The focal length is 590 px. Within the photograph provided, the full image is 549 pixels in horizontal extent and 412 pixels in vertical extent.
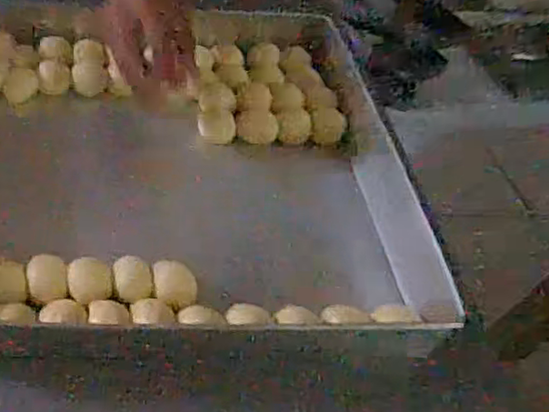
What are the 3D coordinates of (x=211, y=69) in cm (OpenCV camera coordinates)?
(-7.5, -15.8, 69.0)

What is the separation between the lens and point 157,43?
0.690 m

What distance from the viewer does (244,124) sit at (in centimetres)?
66.4

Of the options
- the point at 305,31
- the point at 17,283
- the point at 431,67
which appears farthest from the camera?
the point at 305,31

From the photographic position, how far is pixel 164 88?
655 millimetres

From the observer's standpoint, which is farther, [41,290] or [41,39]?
[41,39]

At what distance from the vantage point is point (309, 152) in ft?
2.182

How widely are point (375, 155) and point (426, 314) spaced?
183mm

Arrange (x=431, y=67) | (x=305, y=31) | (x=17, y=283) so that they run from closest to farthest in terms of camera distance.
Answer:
1. (x=17, y=283)
2. (x=431, y=67)
3. (x=305, y=31)

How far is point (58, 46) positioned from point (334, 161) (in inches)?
13.17

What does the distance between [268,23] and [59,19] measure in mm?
254

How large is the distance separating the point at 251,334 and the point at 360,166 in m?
0.253

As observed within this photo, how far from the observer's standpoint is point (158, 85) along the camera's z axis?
65.6 centimetres

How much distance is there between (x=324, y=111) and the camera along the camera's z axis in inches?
27.08

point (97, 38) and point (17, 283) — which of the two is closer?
point (17, 283)

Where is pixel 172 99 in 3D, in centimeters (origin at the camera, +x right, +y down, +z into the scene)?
(-11.4, -11.8, 65.0)

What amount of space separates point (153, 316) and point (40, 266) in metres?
0.102

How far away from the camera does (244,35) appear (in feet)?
2.403

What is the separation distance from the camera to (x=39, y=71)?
628mm

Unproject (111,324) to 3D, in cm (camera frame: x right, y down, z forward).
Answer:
(-12.8, 9.3, 45.1)

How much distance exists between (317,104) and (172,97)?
0.530 ft

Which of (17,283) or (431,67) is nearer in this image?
(17,283)

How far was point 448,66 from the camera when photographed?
0.601 metres
